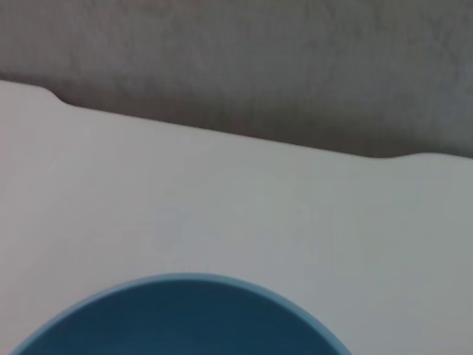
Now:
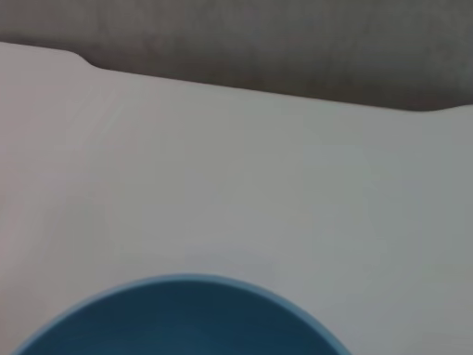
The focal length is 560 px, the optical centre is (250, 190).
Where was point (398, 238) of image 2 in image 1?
[351, 282]
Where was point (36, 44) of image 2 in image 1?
[8, 77]
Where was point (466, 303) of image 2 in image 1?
[412, 348]
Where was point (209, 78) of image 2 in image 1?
[178, 117]
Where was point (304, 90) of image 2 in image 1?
[270, 132]
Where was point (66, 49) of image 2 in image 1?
[38, 84]
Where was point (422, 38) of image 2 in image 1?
[380, 89]
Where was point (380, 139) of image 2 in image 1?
[339, 184]
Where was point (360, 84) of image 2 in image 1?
[322, 129]
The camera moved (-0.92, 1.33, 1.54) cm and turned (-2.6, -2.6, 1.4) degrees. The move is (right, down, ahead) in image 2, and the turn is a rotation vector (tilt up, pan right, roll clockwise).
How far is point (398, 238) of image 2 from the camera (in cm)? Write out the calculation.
Same point in image 1: (351, 282)
Lens distortion: small
Without the rotation = (351, 282) rotated by (2.6, 2.6, -1.4) degrees = (379, 254)
Parallax in x = 379 - 398 = -19 px
Pixels from centre = 379 - 250 = 129 px
Depth = (focal length * move right - pixels from centre * move ahead) / parallax = (560 * (-0.92) - 129 * 1.54) / (-19) = (-515.2 - 198.66) / (-19) = -713.86 / (-19) = 37.6 cm
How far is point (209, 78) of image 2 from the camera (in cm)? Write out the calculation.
Same point in image 1: (178, 117)
Lens distortion: small
Without the rotation = (178, 117) rotated by (2.6, 2.6, -1.4) degrees = (201, 93)
Parallax in y = 93 - 78 = 15 px
Pixels from centre = 93 - 190 = -97 px
Depth = (focal length * move down - pixels from centre * move ahead) / parallax = (560 * 1.33 - (-97) * 1.54) / 15 = (744.8 - (-149.38)) / 15 = 894.18 / 15 = 59.6 cm
